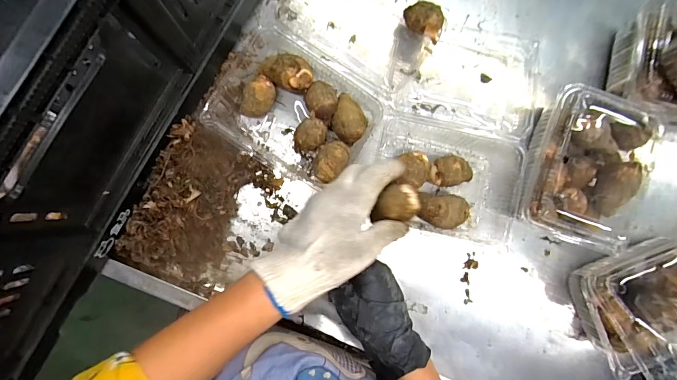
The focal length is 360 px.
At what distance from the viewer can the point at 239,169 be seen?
42.0 centimetres

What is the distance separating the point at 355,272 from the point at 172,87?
10.24 inches

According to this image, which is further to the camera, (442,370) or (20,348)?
(442,370)

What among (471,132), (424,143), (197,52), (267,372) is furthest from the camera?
(424,143)

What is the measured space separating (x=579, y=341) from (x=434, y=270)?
0.225m

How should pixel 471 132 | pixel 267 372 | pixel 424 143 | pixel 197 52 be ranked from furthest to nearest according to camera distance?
pixel 424 143 > pixel 471 132 > pixel 197 52 > pixel 267 372

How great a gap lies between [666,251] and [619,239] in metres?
0.069

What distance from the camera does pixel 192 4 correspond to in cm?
32.6

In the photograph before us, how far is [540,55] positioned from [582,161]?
14.8 centimetres

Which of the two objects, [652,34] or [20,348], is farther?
[652,34]

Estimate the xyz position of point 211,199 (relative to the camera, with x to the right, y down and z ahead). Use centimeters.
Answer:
(-14.5, 1.1, 40.7)

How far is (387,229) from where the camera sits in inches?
12.76

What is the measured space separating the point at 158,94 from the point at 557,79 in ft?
1.571

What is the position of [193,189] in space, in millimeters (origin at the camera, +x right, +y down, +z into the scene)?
(-160, 0, 392)

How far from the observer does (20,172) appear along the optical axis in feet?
0.799

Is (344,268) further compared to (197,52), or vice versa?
(197,52)

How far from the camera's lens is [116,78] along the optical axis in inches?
10.98

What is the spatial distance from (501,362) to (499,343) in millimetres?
26

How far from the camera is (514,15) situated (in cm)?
46.2

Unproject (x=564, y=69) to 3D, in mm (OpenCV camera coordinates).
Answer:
(299, -159, 470)

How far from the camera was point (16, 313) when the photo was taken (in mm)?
321

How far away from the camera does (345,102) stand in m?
0.406

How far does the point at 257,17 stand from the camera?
43.2 cm
